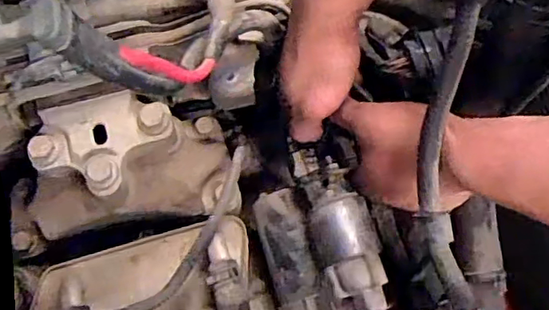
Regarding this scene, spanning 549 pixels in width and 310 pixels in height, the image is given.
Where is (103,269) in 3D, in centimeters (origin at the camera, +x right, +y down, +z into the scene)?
(-13.8, 9.2, 44.5)

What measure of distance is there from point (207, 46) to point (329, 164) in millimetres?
152

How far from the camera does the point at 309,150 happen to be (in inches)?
19.11

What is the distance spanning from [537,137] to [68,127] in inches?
13.48

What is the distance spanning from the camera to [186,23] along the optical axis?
0.443 meters

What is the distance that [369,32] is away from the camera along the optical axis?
1.729 ft

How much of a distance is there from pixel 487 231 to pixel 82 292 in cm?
34.1

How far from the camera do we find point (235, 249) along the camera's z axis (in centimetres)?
44.2

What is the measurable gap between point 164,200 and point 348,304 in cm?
17.9

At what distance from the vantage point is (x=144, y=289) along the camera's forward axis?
0.447 m

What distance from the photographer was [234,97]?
1.465 ft

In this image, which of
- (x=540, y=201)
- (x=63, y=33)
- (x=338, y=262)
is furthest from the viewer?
(x=338, y=262)

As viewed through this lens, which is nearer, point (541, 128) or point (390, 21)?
point (541, 128)

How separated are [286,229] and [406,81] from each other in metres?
0.173

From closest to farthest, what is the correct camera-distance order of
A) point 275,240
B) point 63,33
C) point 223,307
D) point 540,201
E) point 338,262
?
point 63,33
point 540,201
point 223,307
point 338,262
point 275,240

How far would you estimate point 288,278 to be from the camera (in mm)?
490

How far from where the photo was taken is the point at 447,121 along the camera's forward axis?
394 millimetres

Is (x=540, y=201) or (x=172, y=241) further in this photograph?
(x=172, y=241)

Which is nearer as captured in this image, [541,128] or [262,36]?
[541,128]

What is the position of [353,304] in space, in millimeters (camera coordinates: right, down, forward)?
(66, 124, 461)

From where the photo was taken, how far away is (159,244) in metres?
0.460

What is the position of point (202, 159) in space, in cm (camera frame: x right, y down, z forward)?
(-6.4, 0.4, 48.7)
